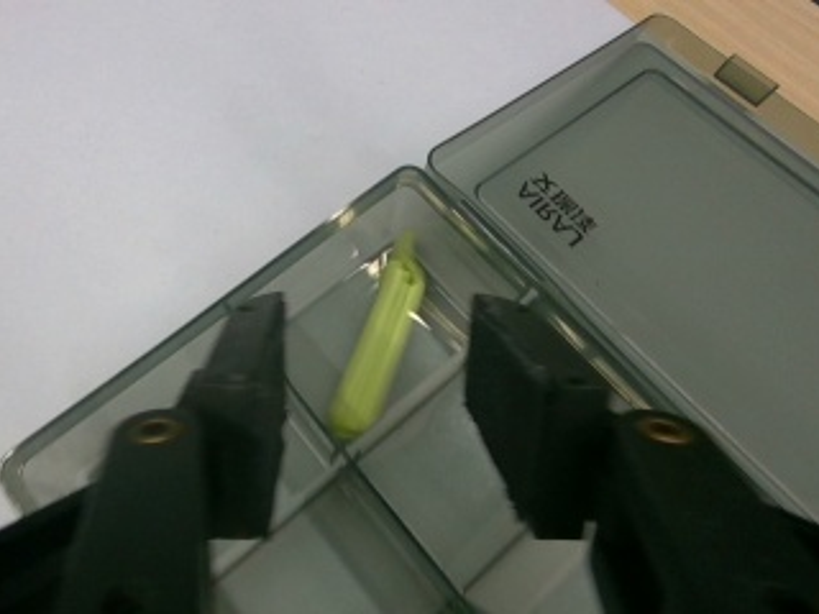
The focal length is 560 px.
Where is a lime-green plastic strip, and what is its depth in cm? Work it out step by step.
Pixel: (403, 285)
Edge pixels: (345, 439), (413, 257)
Apparent size = sqrt((413 - 345)^2 + (439 - 257)^2) = 194 px
True size: about 6.0 cm
Depth = focal length * true size / apparent size = 560 * 6.0 / 194 = 17.3 cm
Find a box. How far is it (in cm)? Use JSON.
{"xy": [646, 203], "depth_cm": 18.5}
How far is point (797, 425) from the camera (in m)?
0.16
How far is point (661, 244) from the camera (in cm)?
17.9
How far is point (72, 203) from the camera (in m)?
0.20
